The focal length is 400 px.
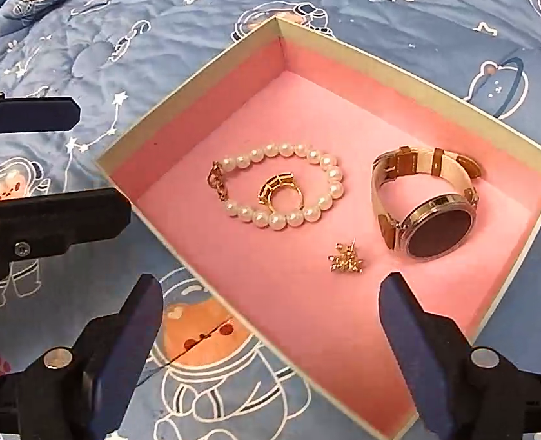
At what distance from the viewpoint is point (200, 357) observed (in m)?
0.19

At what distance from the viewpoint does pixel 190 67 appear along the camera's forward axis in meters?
0.29

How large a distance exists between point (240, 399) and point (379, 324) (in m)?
0.07

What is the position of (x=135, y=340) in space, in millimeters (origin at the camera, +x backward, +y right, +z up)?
(-95, -34, -32)

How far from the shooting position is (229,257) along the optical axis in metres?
0.21

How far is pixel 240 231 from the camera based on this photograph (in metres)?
0.22

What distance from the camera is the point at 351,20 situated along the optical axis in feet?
0.94

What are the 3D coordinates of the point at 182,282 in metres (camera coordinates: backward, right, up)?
(-0.211, -0.048, -0.035)

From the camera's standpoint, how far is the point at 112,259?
22.3cm

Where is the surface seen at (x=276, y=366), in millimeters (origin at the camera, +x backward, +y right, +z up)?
(-182, 3, -71)

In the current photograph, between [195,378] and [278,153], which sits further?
[278,153]

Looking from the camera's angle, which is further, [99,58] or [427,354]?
[99,58]

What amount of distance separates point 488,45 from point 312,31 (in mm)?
137

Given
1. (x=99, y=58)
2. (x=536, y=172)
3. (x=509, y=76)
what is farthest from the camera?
(x=99, y=58)

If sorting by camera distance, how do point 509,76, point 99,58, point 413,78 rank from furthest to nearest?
1. point 99,58
2. point 509,76
3. point 413,78

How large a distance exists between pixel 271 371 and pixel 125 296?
91 millimetres

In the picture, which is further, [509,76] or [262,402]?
[509,76]

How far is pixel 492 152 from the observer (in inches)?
7.21

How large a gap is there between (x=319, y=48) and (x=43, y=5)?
40.0cm

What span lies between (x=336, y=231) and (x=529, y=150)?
0.358 feet

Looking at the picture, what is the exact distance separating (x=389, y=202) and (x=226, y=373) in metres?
0.12

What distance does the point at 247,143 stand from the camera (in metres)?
0.25

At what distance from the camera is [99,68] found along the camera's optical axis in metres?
0.32
